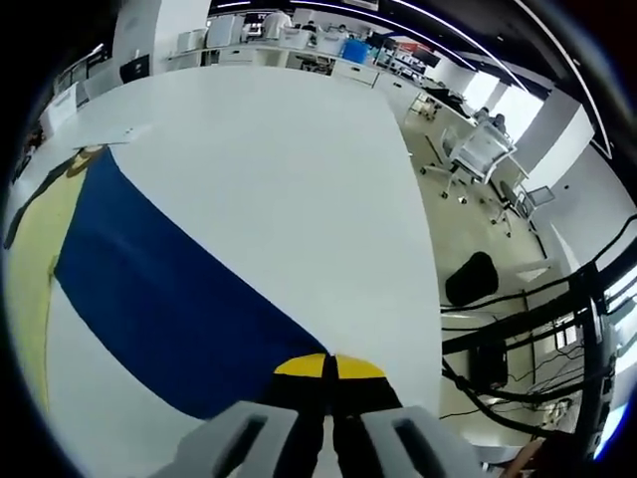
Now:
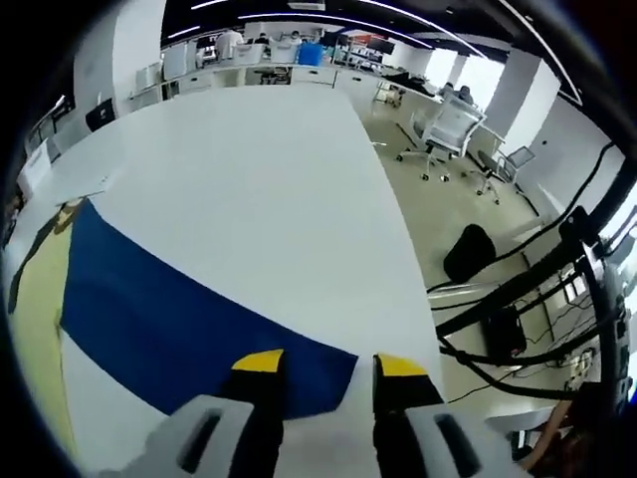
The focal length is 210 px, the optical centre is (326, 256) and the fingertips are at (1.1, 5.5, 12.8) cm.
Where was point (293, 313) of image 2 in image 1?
[302, 306]
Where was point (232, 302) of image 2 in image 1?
[241, 280]
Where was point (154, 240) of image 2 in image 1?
[171, 203]
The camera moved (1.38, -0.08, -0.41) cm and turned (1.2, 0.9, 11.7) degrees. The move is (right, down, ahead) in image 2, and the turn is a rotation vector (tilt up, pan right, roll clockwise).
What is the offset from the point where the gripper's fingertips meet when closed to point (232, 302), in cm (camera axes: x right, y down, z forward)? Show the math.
In image 1: (241, 280)
Lens distortion: too large to triangulate
Depth ≈ 13.6 cm
Right of the camera ≈ -6.7 cm
Down from the camera ≈ 3.3 cm
Offset = (right, down, depth) - fingertips = (-6.7, 3.3, 13.6) - (1.1, 5.5, 12.8) = (-7.8, -2.2, 0.8) cm
Would the fingertips close on that exact spot? no
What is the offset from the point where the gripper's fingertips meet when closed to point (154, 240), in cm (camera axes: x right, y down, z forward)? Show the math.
In image 1: (171, 203)
Lens distortion: too large to triangulate
Depth ≈ 15.0 cm
Right of the camera ≈ -16.4 cm
Down from the camera ≈ -1.5 cm
Offset = (right, down, depth) - fingertips = (-16.4, -1.5, 15.0) - (1.1, 5.5, 12.8) = (-17.5, -7.0, 2.2) cm
Would the fingertips close on that exact spot? no
